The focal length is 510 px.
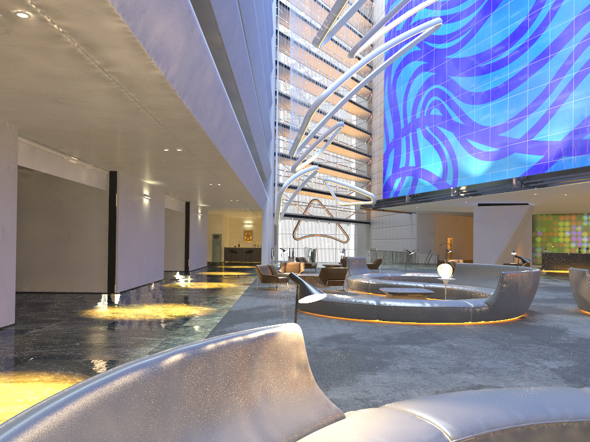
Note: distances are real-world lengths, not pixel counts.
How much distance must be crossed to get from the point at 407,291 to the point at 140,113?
7067 mm

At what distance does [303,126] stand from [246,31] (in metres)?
6.97

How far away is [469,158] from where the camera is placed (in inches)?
1189

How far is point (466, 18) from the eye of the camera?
30.7 metres

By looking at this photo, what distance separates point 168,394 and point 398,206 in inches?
1446

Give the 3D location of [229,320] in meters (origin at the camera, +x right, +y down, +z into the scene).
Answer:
(-1.23, 1.55, 9.64)

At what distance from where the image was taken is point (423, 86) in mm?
34983

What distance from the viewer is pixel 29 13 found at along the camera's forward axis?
4440mm

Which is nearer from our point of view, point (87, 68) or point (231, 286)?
point (87, 68)

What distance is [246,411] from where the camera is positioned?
8.72ft

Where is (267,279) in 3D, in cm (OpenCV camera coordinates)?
(-85, 130, 1589)

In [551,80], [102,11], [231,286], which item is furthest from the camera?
[551,80]

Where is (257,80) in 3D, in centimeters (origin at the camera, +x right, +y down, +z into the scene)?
(-167, -712, 2297)

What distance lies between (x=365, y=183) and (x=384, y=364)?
57.2 meters

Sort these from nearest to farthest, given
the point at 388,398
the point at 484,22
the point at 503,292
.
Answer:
1. the point at 388,398
2. the point at 503,292
3. the point at 484,22

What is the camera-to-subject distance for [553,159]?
79.3ft

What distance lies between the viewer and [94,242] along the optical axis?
46.9ft

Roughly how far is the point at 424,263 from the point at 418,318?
109ft

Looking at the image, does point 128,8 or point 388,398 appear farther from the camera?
point 388,398

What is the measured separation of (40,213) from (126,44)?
35.3 feet

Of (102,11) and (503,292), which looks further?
(503,292)

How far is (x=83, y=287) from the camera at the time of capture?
14.3 m

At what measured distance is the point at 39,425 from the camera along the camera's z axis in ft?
4.74
